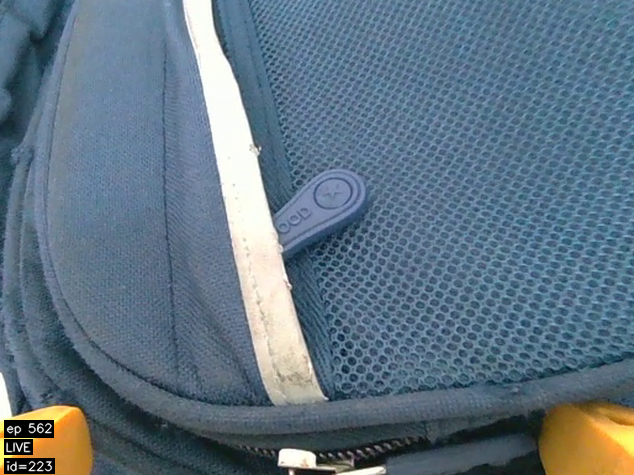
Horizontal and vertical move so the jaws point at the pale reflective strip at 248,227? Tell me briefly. Correction is 1.3 cm left and 3.2 cm up.
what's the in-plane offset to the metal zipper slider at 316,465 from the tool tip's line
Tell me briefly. Shift 0.1 cm right and 0.4 cm down.
